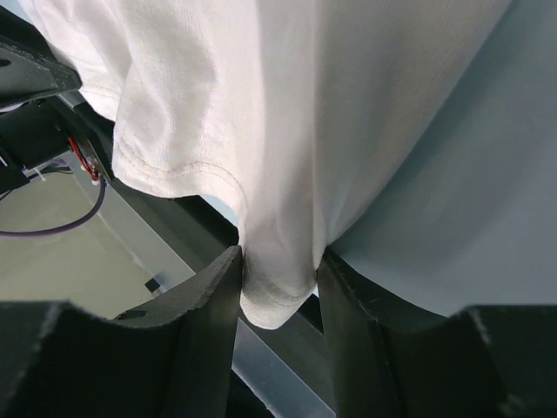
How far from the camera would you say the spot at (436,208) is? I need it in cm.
11.9
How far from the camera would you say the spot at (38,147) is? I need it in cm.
35.6
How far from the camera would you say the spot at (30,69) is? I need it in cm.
21.2
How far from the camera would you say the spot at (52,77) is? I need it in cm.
21.9
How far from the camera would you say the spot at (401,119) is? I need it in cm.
10.8
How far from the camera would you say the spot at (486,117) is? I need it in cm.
9.5
